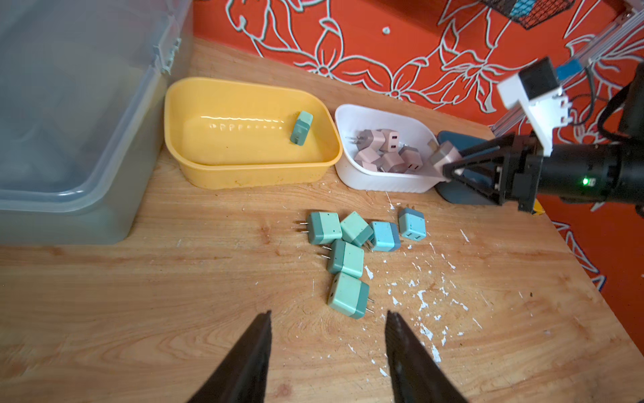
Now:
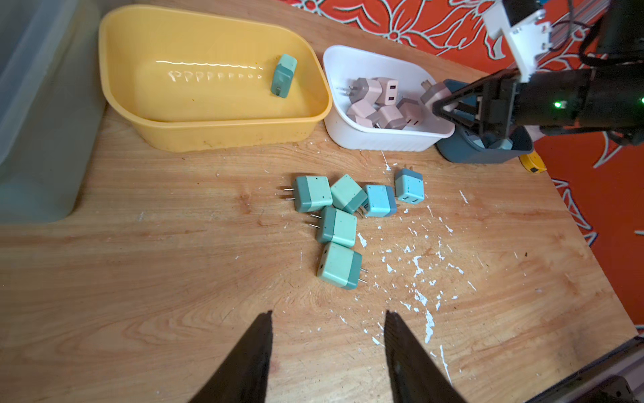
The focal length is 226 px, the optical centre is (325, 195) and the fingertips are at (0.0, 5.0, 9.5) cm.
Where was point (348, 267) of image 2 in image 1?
[356, 295]
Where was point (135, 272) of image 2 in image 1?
[171, 292]
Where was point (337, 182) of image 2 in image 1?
[346, 218]
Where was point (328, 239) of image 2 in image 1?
[338, 270]
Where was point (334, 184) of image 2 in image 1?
[343, 219]
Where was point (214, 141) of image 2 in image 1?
[243, 181]
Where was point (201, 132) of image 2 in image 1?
[233, 173]
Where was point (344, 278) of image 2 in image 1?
[353, 306]
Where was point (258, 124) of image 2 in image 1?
[280, 168]
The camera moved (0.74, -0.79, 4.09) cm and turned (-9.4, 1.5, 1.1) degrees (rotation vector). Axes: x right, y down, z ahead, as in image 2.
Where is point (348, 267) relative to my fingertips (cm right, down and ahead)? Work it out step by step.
In image 1: (356, 295)
Lens distortion: small, but non-square pixels can throw off triangulation
Estimated depth: about 26.9 cm
Right of the camera: about 2.8 cm
Down from the camera: about 8.0 cm
Offset = (right, down, depth) - fingertips = (2.8, 8.0, 26.9) - (0.0, 5.0, 9.5) = (2.8, 3.0, 17.4) cm
Is that point where the fingertips would close? no
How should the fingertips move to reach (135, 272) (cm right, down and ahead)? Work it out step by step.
In image 1: (171, 292)
Lens distortion: small
With the camera's turn undone = (171, 292) rotated by (9.4, -1.5, -1.1) degrees = (173, 255)
Disparity in x = 173 - 135 = 38 px
Pixels from centre = 173 - 325 = -152 px
Depth = (focal length * move right - pixels from centre * move ahead) / disparity = (226 * 0.74 - (-152) * 4.09) / 38 = (167.24 - (-621.68)) / 38 = 788.92 / 38 = 20.8 cm
Right of the camera: about -17.5 cm
Down from the camera: about 6.7 cm
Offset = (right, down, depth) - fingertips = (-17.5, 6.7, 20.8) - (0.0, 5.0, 9.5) = (-17.5, 1.7, 11.3) cm
Is that point where the fingertips would close? no
